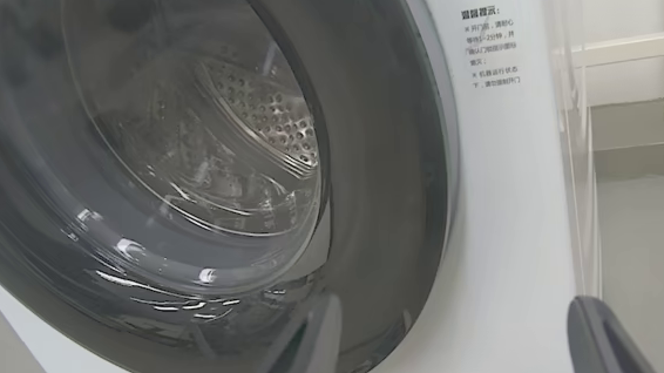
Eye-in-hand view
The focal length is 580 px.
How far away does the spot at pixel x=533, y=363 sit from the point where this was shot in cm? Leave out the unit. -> 40.4
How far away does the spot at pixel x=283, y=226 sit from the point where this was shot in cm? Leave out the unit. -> 48.4
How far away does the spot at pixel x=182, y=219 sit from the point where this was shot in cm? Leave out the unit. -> 52.5
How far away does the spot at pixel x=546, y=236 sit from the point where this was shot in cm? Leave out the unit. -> 35.0
